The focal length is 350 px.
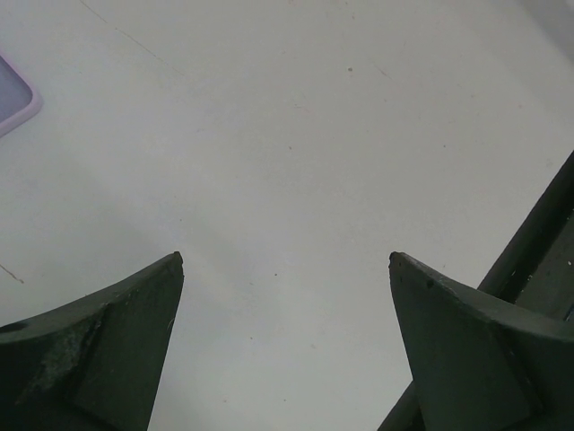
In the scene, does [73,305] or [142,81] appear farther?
[142,81]

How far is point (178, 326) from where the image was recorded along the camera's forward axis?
0.924 ft

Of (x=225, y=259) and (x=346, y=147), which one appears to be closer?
(x=225, y=259)

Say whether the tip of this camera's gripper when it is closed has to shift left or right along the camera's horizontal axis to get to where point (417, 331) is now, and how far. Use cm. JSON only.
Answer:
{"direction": "right", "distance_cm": 4.5}

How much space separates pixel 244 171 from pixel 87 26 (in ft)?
0.579

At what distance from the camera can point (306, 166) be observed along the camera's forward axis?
1.066ft

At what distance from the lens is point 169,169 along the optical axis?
29.4 centimetres

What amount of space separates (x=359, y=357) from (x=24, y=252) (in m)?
0.286

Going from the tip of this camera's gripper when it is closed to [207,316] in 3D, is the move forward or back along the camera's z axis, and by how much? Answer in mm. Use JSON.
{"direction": "forward", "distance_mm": 138}

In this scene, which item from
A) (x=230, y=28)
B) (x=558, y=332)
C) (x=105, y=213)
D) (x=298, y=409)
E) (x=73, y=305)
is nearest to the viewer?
(x=558, y=332)

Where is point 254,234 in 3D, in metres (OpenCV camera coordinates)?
(-0.031, 0.014, 0.305)

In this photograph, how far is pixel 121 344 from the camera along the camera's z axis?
9.4 centimetres

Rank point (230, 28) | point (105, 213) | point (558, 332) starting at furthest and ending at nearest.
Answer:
point (230, 28) > point (105, 213) > point (558, 332)

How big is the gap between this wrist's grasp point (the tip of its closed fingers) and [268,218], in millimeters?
163

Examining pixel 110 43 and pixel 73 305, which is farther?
pixel 110 43

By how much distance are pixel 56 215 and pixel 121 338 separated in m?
0.223

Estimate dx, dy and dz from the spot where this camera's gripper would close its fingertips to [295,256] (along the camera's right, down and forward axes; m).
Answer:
(0.007, 0.016, 0.163)

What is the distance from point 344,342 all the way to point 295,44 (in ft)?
0.930

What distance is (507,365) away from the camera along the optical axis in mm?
71

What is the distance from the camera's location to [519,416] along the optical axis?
7.1 cm

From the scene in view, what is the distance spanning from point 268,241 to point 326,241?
0.178ft

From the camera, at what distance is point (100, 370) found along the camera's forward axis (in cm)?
8.3

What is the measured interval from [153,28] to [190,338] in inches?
10.49

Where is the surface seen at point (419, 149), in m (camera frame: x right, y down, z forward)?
(0.132, -0.070, 0.357)

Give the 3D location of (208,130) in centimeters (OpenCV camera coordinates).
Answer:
(-7.1, -7.6, 30.6)

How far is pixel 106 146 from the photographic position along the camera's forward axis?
0.283 m

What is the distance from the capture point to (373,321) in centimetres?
32.5
